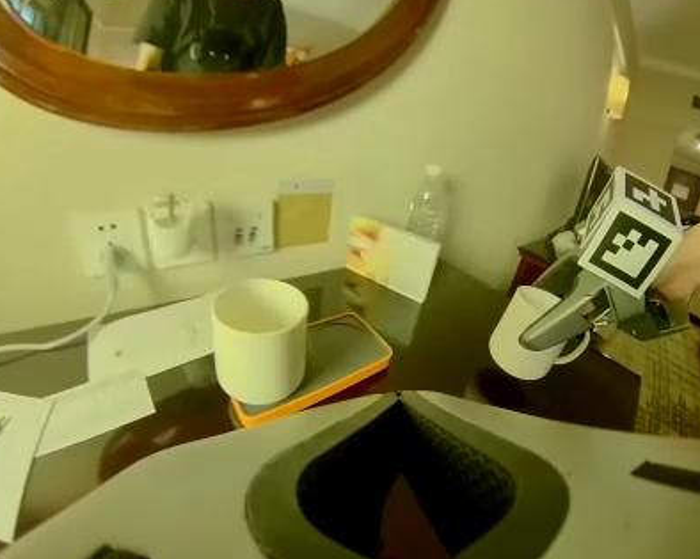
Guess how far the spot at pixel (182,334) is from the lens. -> Roughly 32.7 cm.
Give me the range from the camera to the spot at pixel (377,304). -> Roughly 44.5 cm.
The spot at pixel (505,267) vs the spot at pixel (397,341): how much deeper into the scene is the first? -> Roughly 70.8 cm.
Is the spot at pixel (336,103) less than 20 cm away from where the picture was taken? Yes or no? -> No.
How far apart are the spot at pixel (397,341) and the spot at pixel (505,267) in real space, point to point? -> Roughly 95.6 cm.
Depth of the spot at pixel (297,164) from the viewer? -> Roughly 40.3 cm.
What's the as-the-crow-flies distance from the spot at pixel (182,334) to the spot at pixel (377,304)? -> Roughly 28.9 cm.
